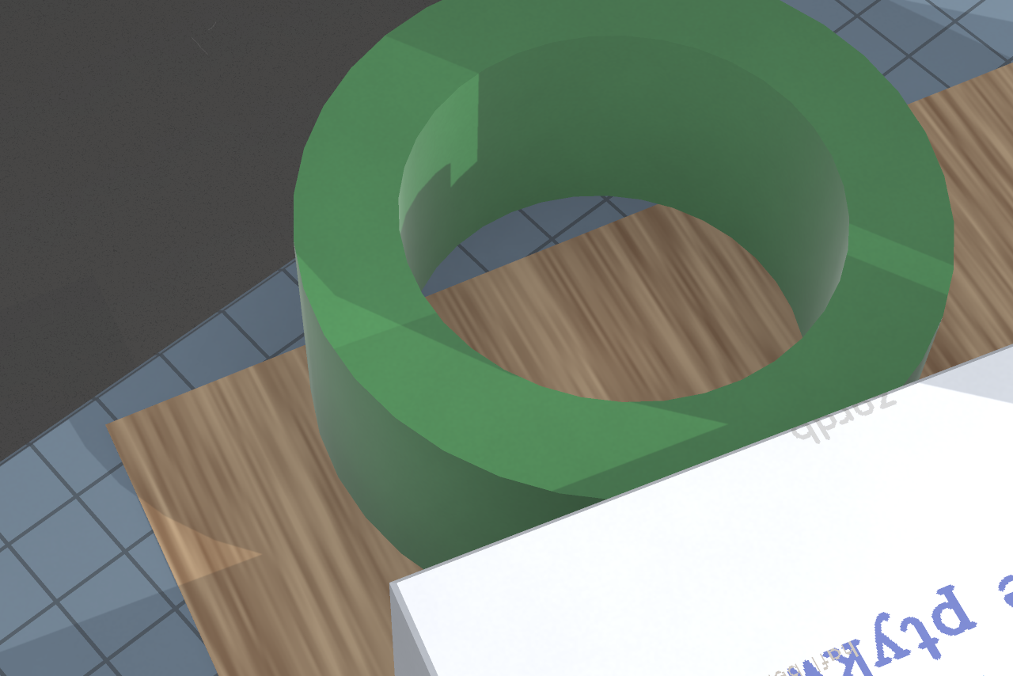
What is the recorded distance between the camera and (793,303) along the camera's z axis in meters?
0.385

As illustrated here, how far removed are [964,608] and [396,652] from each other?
0.264 ft

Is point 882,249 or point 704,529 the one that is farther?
point 882,249

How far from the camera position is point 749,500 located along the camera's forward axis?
28.2 centimetres

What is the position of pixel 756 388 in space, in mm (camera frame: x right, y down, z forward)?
(40, 8, 321)

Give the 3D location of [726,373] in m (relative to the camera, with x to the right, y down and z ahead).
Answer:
(0.041, 0.007, 0.379)

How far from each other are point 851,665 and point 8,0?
1.439 m

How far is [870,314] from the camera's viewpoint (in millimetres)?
329

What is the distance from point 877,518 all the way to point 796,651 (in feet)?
0.079

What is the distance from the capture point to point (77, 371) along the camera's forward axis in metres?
1.420

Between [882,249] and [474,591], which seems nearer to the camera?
[474,591]

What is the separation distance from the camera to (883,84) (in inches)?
13.98

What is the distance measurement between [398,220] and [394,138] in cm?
1.7

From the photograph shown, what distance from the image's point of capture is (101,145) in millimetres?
1527

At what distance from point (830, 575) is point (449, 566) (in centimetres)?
5.2

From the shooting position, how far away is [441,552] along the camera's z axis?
344mm

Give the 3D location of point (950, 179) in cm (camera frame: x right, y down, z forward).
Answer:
(8.9, -3.2, 40.5)

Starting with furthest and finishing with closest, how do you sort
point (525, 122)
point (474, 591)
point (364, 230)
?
point (525, 122) > point (364, 230) > point (474, 591)

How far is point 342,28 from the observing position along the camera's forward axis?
1595 mm

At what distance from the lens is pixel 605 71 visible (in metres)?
0.368

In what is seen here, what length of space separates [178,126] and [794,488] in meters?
1.301

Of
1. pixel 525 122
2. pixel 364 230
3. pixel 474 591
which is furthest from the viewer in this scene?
pixel 525 122
